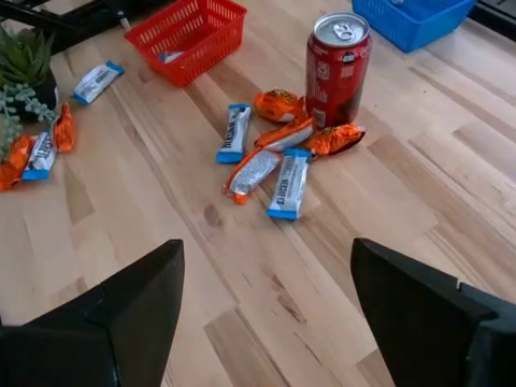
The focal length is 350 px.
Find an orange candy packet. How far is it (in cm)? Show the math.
Pixel: (12, 166)
Endpoints: (2, 190), (24, 134)
Span in pixels = sqrt((24 - 2)**2 + (190 - 134)**2) = 60 px
Actual span ~ 8.1 cm
Depth = focal length * actual span / span in pixels = 350 * 8.1 / 60 = 47.2 cm
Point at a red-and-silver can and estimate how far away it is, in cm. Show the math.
Pixel: (339, 42)
Endpoints: (306, 70), (365, 72)
Span in pixels = sqrt((365 - 306)**2 + (72 - 70)**2) = 59 px
Actual span ~ 6.1 cm
Depth = focal length * actual span / span in pixels = 350 * 6.1 / 59 = 36.2 cm
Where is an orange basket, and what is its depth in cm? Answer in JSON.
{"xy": [188, 36], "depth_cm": 57.0}
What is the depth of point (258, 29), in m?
0.563
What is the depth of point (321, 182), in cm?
40.3
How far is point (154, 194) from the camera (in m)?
0.425
